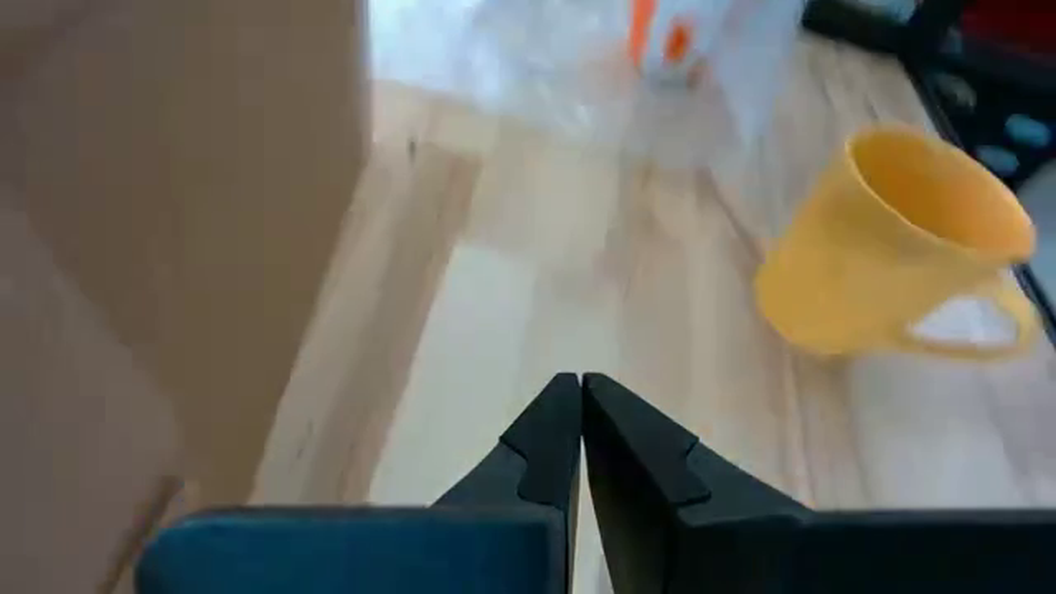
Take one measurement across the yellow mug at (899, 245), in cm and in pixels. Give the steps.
True size ≈ 10.9 cm
Edge pixels: (896, 349), (903, 127)
Size in the image = √((903 - 896)² + (349 - 127)²) = 222 px
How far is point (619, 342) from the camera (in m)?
0.251
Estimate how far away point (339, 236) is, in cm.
25.7
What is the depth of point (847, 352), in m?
0.276
